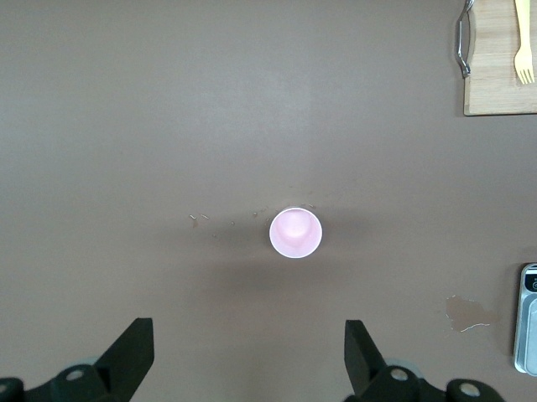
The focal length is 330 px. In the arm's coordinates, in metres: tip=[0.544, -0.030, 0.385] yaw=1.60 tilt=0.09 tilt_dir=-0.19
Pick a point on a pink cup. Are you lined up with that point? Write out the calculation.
Pink cup: pixel (295, 232)
Where the gripper would land: (269, 200)
Error right in the image ≈ 0.043 m
Error up in the image ≈ -0.050 m
Image right, in the arm's axes = (cos(yaw), sin(yaw)) = (cos(1.60), sin(1.60)) = (-0.029, 1.000)
Image up, in the arm's axes = (-sin(yaw), cos(yaw)) = (-1.000, -0.029)
Move = error right · image right + error up · image up = 0.043 · (-0.029, 1.000) + (-0.050) · (-1.000, -0.029) = (0.049, 0.044) m
Target = tip + move = (0.544, -0.030) + (0.049, 0.044) = (0.593, 0.014) m
Distance to move = √(0.049² + 0.044²) = 0.066 m
Lined up (within 0.02 m)? 0.066 ≥ 0.02, so no
